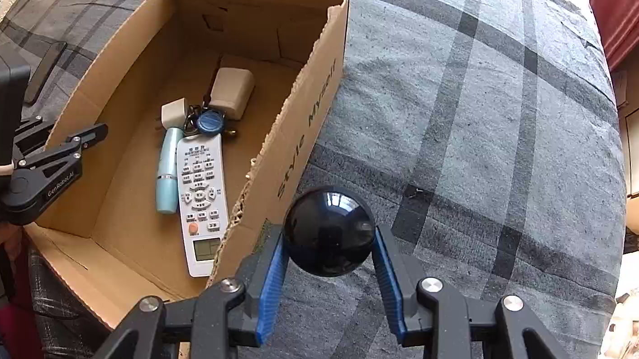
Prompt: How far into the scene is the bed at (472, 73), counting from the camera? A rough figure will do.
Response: 32 cm.

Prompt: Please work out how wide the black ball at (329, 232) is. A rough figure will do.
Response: 4 cm.

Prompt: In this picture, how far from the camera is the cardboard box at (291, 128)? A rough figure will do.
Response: 18 cm.

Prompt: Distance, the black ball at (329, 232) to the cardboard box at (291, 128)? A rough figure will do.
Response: 9 cm.

